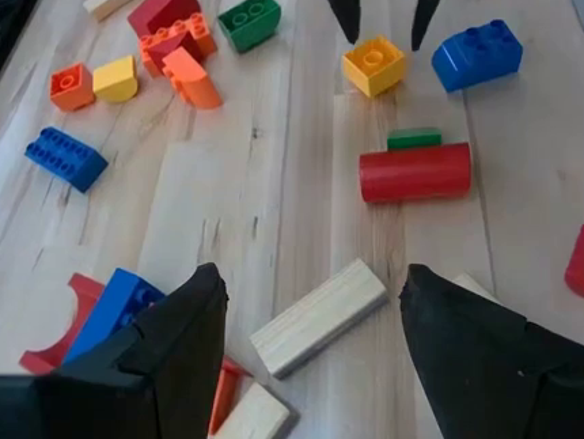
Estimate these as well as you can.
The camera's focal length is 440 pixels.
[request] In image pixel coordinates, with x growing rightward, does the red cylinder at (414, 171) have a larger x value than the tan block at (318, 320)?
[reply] yes
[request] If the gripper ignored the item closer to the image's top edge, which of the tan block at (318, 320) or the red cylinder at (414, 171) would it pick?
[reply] the tan block
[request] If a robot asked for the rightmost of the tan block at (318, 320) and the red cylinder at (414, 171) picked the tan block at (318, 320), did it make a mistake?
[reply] yes
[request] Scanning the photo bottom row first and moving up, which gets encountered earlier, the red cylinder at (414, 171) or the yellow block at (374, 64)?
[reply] the red cylinder
